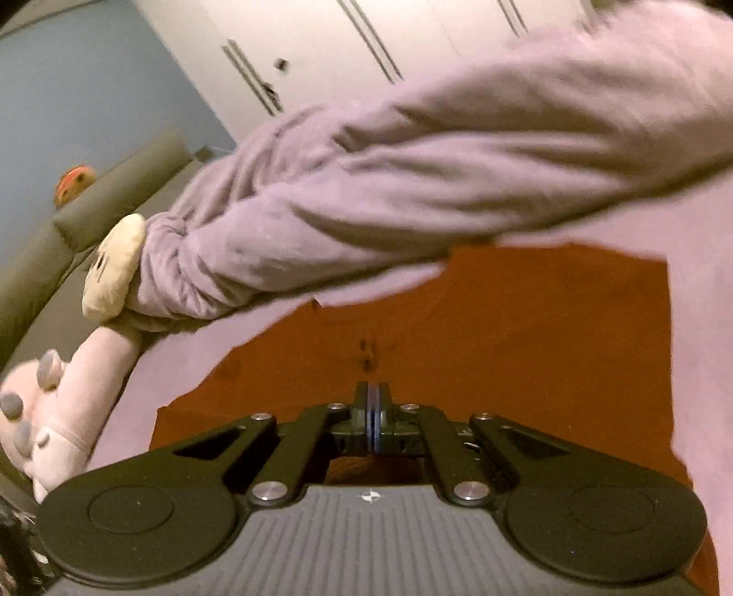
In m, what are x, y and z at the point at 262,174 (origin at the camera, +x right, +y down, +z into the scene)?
(-0.239, -0.289, 0.681)

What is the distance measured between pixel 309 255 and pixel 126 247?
0.463 metres

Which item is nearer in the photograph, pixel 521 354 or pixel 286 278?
pixel 521 354

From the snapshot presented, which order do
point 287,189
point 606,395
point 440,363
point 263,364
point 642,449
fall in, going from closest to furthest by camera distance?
1. point 642,449
2. point 606,395
3. point 440,363
4. point 263,364
5. point 287,189

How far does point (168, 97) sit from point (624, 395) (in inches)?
98.21

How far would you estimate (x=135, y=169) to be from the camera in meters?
1.204

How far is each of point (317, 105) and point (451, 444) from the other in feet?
2.992

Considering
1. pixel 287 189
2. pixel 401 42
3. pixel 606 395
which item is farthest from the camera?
pixel 401 42

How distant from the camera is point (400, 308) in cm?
30.8

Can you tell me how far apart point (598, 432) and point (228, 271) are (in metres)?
0.475

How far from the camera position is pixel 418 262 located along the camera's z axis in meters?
0.352

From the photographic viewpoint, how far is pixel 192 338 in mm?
548

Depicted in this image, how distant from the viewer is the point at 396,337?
28.4cm

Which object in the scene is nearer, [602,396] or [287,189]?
[602,396]

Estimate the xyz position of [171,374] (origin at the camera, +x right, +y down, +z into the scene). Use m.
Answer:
(-0.339, 0.115, 0.498)

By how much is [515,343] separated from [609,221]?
154 mm

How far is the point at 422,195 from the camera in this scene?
12.69 inches

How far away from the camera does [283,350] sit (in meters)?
0.355

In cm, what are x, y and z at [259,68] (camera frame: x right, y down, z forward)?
(-71.5, -151.4, 169.6)

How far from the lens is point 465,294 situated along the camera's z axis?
271 mm

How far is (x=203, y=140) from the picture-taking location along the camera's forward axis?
1.883 meters

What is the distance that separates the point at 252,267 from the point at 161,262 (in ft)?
0.812

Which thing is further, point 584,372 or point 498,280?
point 498,280
